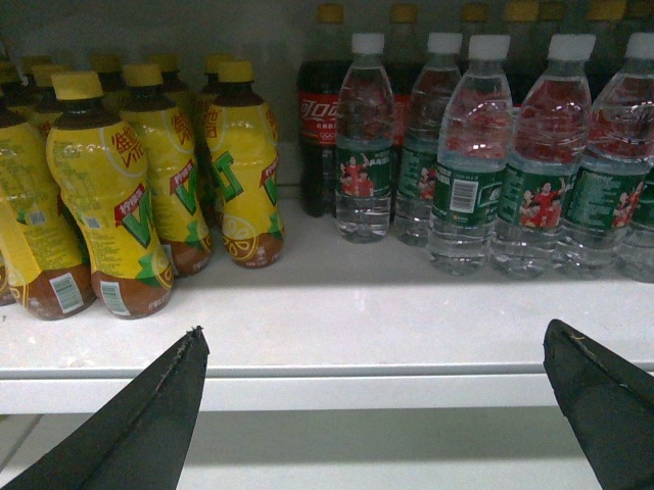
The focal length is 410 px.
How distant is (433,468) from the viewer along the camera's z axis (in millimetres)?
512

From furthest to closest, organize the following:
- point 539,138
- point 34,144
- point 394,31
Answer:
point 394,31, point 539,138, point 34,144

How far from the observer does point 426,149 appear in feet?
1.389

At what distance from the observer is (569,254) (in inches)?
16.28

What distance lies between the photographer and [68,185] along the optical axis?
29.7 cm

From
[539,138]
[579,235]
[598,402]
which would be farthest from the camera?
[579,235]

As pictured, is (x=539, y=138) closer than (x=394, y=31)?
Yes

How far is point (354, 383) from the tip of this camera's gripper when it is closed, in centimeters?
23.1

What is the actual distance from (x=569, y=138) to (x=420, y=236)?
0.594 ft

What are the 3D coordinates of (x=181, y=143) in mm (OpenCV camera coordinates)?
(-137, -101, 363)

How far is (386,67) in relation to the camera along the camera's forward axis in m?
0.442

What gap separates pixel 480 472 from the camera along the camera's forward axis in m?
0.508

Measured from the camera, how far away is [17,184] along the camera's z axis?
304 millimetres

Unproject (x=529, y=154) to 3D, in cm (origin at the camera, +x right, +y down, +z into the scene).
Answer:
(17.1, -9.1, 36.0)

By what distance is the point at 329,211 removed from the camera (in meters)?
0.550

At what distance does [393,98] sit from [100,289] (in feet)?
1.105

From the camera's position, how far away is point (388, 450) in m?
0.531

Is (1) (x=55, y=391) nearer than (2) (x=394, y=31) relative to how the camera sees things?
Yes

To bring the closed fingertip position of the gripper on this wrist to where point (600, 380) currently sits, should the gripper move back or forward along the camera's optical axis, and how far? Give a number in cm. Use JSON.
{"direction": "back", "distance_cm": 1.8}

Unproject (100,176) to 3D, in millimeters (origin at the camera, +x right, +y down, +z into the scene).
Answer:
(-170, -59, 294)

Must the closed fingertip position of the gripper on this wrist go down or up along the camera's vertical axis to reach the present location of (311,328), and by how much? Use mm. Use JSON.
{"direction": "down", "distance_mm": 40}

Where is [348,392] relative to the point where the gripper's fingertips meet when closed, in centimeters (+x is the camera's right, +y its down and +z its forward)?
(0.1, 8.4, 22.1)

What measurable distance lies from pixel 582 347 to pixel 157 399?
0.087m

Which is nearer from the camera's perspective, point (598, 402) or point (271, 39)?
point (598, 402)

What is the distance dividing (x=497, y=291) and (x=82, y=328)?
0.387m

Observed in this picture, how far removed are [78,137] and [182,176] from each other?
101mm

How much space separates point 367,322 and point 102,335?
22.9 cm
